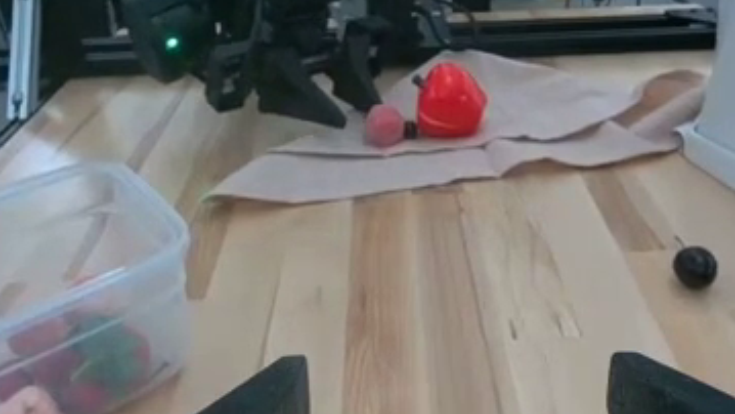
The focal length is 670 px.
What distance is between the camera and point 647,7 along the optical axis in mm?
837

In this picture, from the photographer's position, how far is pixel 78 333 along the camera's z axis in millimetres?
287

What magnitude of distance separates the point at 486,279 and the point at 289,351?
0.131 meters

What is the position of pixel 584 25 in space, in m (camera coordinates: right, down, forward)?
(0.257, -0.212, 0.793)

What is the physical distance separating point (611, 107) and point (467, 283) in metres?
0.269

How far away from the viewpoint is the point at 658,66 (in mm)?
714

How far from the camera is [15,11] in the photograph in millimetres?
713

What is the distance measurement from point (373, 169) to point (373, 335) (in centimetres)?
18.9

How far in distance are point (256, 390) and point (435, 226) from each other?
38.3 cm

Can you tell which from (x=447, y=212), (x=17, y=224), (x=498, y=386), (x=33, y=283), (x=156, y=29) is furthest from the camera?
(x=156, y=29)

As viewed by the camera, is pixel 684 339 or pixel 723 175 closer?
pixel 684 339

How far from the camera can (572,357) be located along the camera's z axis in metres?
0.349

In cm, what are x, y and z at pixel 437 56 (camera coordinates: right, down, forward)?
(7.7, -16.2, 73.7)

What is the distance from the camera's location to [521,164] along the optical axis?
1.751 feet

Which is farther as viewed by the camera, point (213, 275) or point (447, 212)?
point (447, 212)

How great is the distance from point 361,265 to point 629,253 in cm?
17.6

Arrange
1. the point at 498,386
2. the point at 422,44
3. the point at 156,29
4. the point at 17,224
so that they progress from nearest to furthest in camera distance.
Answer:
the point at 498,386, the point at 17,224, the point at 156,29, the point at 422,44

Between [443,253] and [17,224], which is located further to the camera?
[443,253]

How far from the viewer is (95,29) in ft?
2.599

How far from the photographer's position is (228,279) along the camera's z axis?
0.429 meters

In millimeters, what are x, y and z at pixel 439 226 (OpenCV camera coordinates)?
(51, 14, 466)

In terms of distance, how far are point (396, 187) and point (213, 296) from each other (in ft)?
0.545

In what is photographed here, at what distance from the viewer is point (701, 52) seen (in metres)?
0.743
